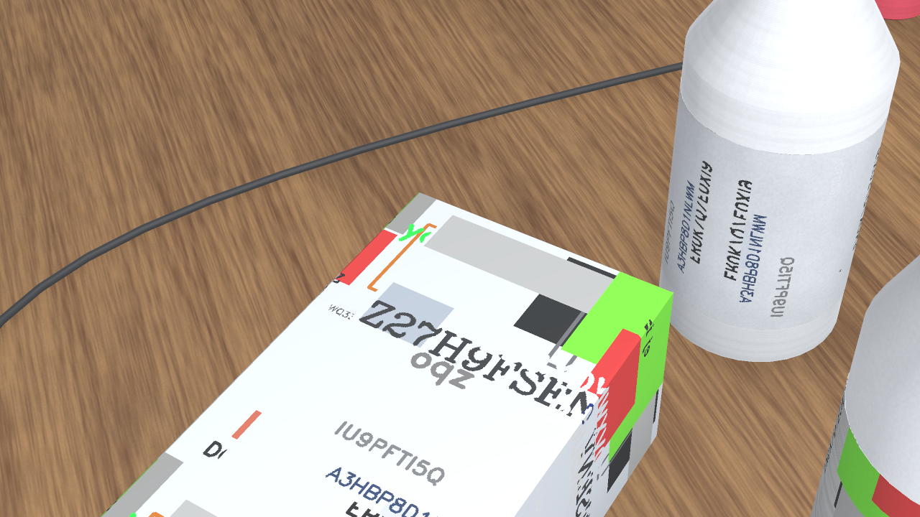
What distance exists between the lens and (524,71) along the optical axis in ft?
1.738

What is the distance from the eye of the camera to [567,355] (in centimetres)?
33.0

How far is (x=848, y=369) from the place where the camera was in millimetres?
407

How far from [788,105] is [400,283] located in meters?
0.115

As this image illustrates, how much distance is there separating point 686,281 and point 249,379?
148 millimetres

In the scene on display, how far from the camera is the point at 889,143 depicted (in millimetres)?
488

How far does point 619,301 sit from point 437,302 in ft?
0.161

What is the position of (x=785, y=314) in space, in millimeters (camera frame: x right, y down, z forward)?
(101, 17, 396)

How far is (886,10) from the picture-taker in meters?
0.545

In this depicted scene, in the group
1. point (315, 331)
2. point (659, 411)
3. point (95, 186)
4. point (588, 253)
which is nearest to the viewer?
point (315, 331)

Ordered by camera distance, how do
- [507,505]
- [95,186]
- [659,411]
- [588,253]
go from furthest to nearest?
[95,186]
[588,253]
[659,411]
[507,505]

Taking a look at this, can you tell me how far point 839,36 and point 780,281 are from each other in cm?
8.0

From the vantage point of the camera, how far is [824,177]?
1.175 ft

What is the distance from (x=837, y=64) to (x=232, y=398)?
0.181 m

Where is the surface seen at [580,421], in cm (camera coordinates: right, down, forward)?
(3.0, 4.0, 31.5)

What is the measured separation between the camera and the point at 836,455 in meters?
0.266

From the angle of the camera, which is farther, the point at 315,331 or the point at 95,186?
the point at 95,186

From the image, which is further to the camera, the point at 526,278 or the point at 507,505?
the point at 526,278

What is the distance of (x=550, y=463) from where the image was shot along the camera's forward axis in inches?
12.06

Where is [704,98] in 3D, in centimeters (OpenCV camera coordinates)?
(6.8, -4.5, 35.7)

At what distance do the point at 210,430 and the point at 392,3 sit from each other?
0.983 ft

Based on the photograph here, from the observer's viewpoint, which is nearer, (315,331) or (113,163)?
(315,331)

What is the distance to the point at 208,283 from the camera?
17.49 inches
